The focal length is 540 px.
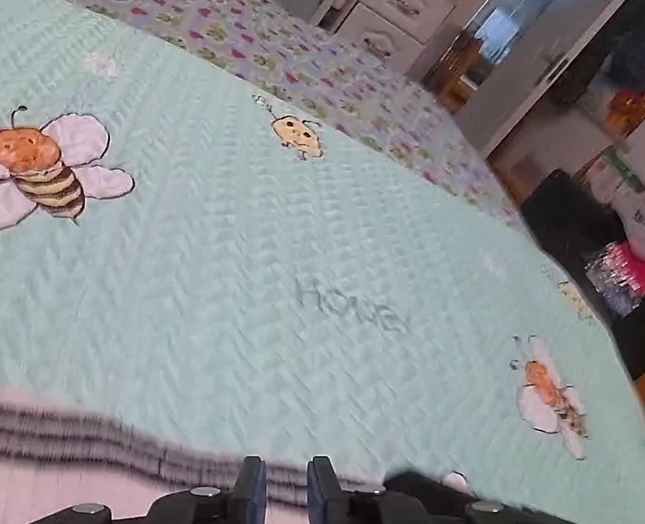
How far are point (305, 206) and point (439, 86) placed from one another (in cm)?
386.7

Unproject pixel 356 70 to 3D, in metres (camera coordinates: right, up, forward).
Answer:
(0.080, 0.436, 1.166)

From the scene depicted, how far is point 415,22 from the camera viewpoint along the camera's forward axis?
209.6 centimetres

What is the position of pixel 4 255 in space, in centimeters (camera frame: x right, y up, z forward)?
(-17.9, 0.9, 26.7)

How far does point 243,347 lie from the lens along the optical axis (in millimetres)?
332

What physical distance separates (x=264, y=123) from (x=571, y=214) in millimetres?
1331

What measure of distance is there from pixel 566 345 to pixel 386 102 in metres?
0.640

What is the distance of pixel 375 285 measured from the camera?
491mm

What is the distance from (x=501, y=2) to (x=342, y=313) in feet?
14.849

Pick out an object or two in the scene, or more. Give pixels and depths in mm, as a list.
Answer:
- bed (221, 255): 389 mm
- folded striped garment (41, 471): 149 mm

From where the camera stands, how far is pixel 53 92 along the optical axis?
0.422 metres

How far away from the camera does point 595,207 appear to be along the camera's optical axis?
5.371ft

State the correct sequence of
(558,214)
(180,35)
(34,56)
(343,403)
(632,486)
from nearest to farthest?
(343,403) → (34,56) → (632,486) → (180,35) → (558,214)

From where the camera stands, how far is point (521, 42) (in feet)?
8.686

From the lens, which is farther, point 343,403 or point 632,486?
point 632,486

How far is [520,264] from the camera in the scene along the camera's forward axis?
31.98 inches

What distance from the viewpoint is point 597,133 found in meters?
2.292
